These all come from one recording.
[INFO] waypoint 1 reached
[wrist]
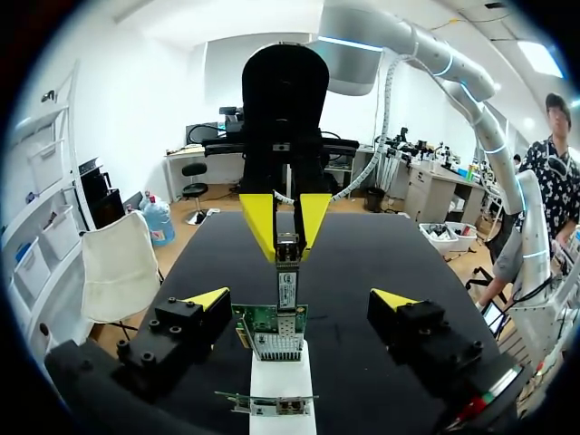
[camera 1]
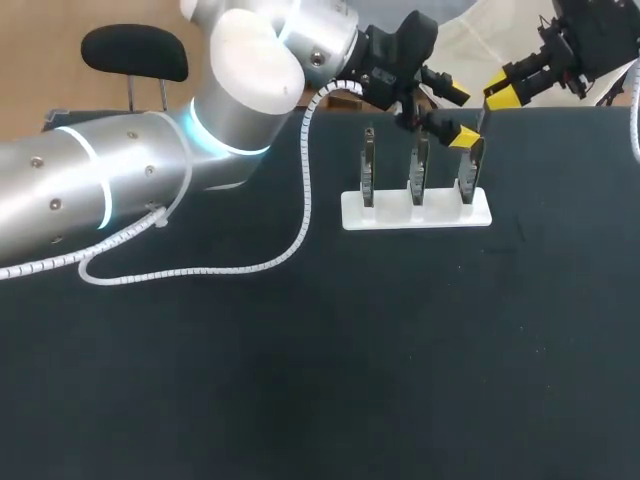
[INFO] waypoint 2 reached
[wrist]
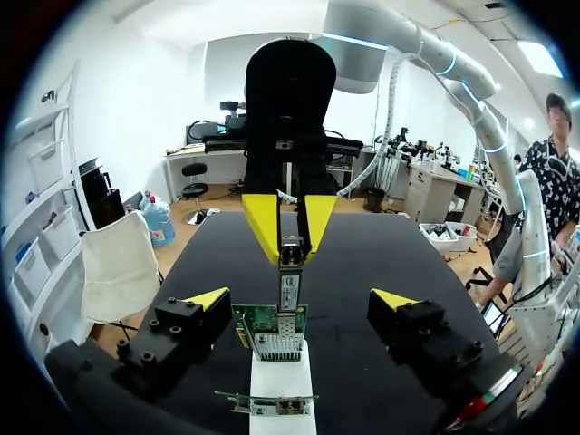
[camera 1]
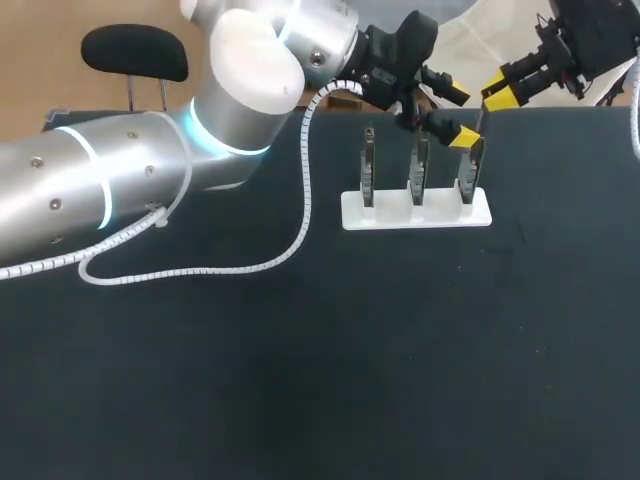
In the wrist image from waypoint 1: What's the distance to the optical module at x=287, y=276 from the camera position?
12 cm

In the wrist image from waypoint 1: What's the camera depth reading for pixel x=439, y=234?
154 cm

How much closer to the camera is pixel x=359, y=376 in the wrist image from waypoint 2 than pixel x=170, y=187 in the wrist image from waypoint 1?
212 cm

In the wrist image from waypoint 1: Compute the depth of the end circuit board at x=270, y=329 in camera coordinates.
16 cm

